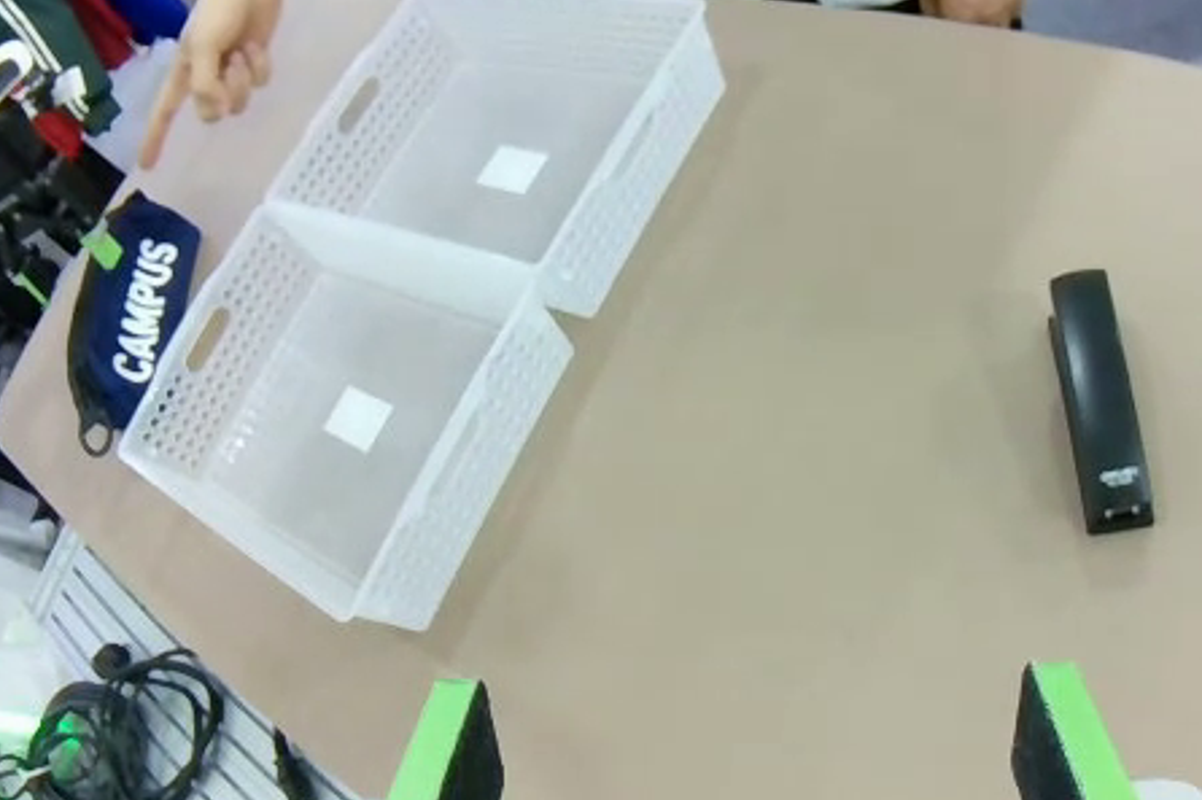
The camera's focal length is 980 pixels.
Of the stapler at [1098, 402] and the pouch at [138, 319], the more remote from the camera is the pouch.
